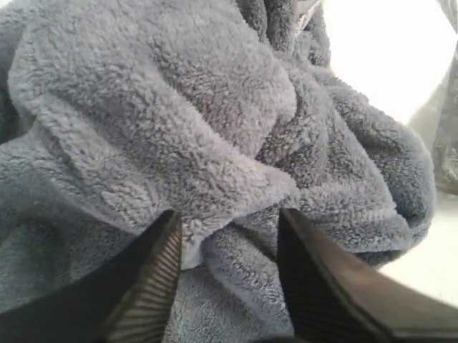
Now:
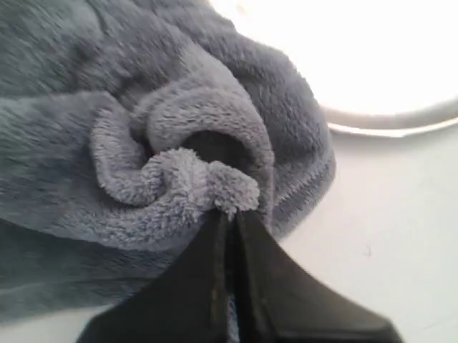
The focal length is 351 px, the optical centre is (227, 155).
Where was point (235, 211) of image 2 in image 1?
moved
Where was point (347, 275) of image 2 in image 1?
hidden
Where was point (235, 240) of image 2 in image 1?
on the gripper
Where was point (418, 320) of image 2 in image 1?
out of view
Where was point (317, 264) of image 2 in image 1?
hidden
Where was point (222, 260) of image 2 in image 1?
on the gripper
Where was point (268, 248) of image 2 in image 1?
on the gripper
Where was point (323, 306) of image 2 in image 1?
on the gripper
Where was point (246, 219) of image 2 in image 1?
on the gripper
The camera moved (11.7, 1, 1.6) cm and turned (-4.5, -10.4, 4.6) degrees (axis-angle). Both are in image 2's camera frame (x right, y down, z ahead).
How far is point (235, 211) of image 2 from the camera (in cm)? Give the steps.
In image 1: it moved, so can't triangulate
Depth by eye ≈ 11.3 cm
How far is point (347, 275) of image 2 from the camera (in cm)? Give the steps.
In image 1: hidden, so can't triangulate
Depth by eye ≈ 21.9 cm
